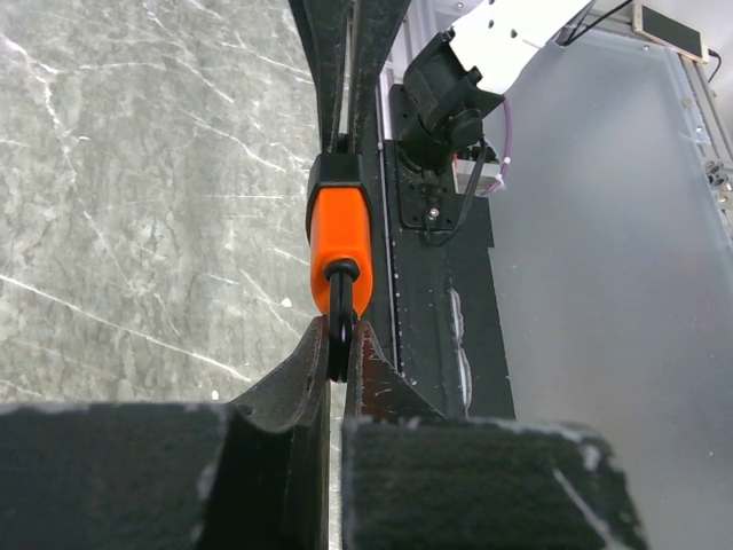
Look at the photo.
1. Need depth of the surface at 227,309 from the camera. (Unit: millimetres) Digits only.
421
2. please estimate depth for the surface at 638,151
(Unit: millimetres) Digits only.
641
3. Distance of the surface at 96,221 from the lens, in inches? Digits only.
16.5
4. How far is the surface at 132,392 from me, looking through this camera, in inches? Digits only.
14.9
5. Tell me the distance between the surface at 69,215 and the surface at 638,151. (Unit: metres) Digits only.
0.719
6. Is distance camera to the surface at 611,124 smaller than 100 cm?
yes
